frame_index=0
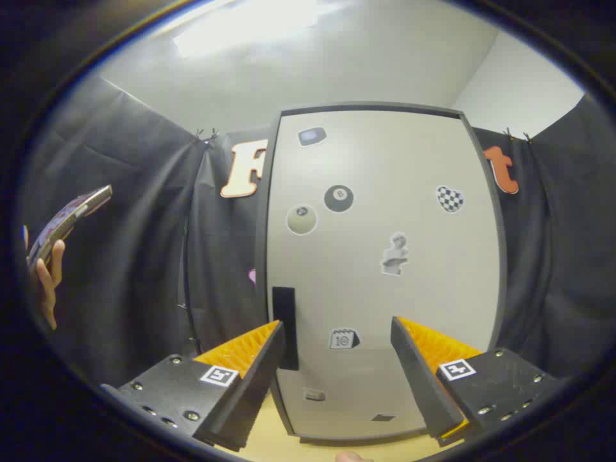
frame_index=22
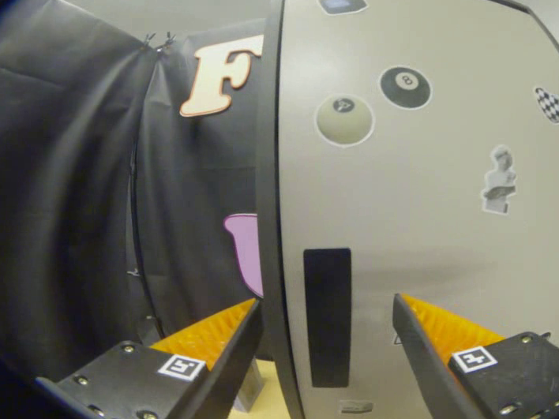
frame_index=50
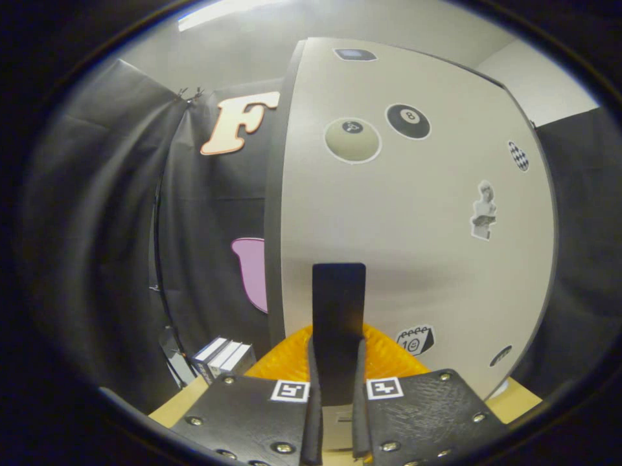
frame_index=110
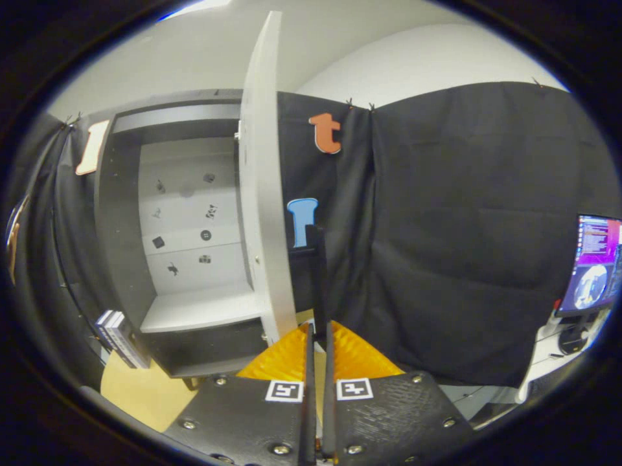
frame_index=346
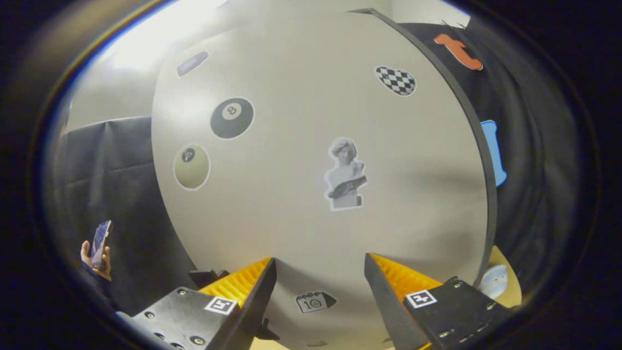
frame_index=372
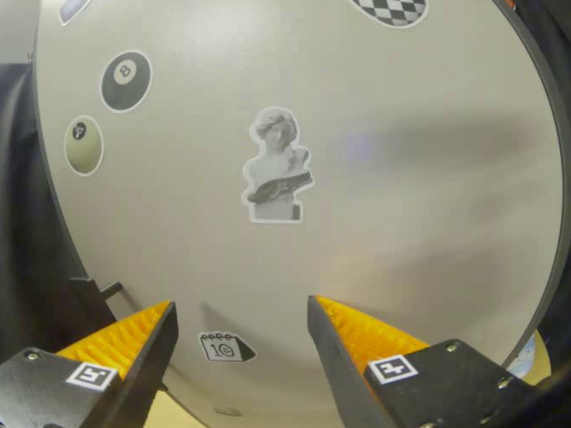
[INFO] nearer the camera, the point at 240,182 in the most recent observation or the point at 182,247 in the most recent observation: the point at 240,182 in the most recent observation
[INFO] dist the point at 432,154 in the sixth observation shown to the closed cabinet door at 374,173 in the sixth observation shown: 27 millimeters
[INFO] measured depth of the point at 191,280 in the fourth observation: 648 millimeters
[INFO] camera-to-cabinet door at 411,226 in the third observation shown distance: 135 millimeters
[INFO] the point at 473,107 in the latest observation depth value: 89 millimeters
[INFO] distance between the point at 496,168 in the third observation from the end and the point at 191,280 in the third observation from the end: 1213 millimeters
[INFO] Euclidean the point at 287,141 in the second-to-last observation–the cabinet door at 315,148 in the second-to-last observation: 22 millimeters
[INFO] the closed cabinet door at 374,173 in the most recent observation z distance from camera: 111 millimeters
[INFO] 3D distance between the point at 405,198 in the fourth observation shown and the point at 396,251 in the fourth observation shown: 301 millimeters
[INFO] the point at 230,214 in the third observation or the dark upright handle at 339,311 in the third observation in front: the dark upright handle at 339,311 in the third observation
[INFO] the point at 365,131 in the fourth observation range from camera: 1045 millimeters
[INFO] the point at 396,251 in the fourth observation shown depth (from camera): 971 millimeters
